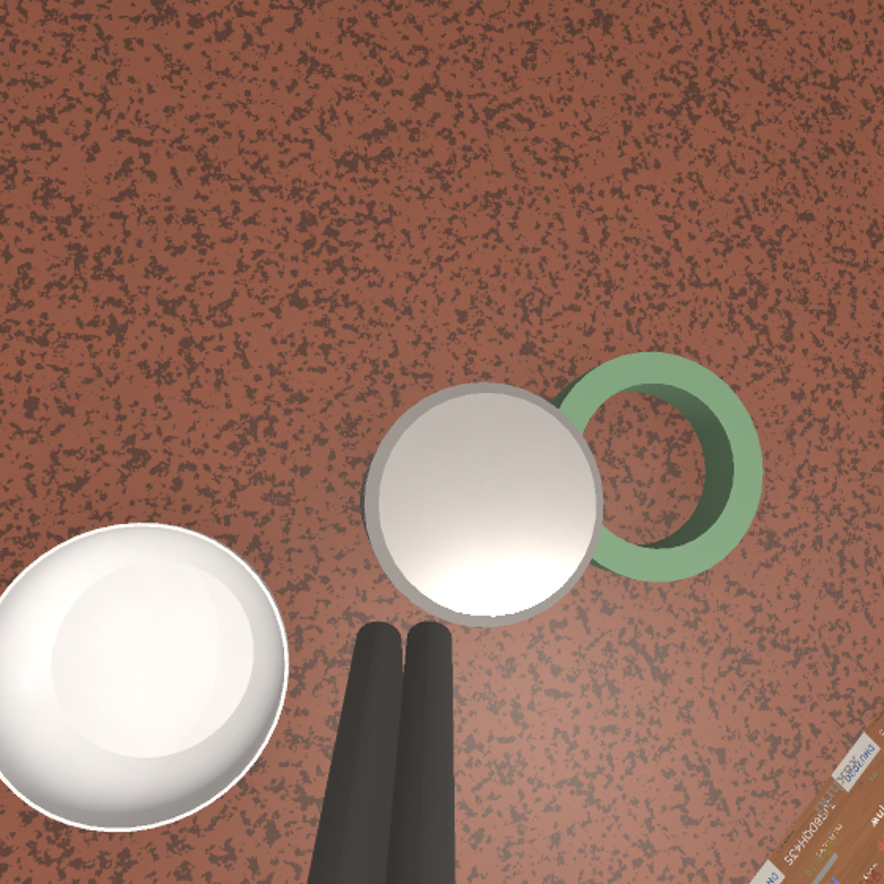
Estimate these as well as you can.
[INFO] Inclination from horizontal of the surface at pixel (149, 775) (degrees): 36
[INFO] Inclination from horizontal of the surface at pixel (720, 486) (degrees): 90
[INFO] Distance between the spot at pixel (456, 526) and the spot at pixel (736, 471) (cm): 17
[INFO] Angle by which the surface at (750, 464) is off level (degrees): 0
